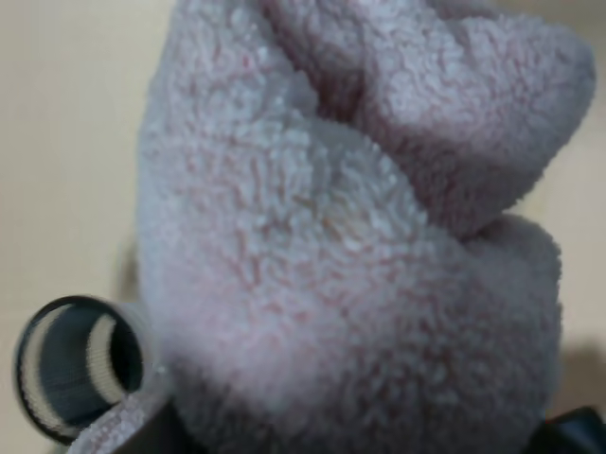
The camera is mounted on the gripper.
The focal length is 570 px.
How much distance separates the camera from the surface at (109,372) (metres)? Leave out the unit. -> 0.432
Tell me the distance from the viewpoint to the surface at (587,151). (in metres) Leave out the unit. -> 0.372
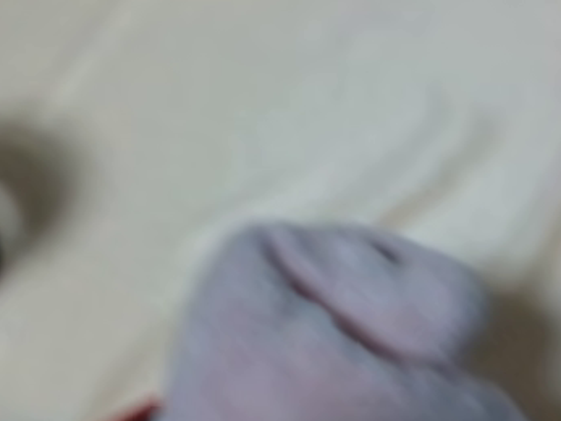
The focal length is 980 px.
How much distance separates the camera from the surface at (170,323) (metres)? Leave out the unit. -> 0.425
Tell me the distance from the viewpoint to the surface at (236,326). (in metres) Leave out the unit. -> 0.237
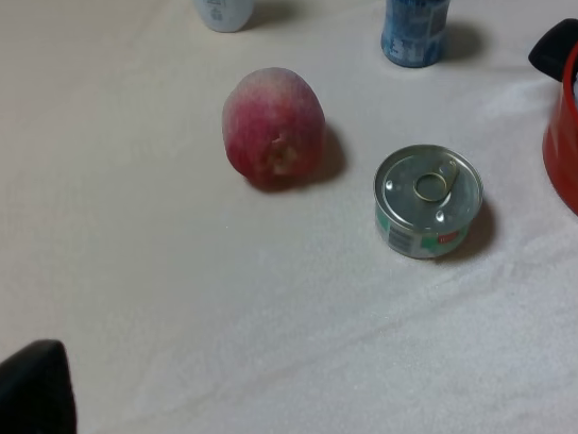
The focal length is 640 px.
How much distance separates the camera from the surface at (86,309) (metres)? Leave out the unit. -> 0.413
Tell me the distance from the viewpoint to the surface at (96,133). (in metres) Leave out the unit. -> 0.491
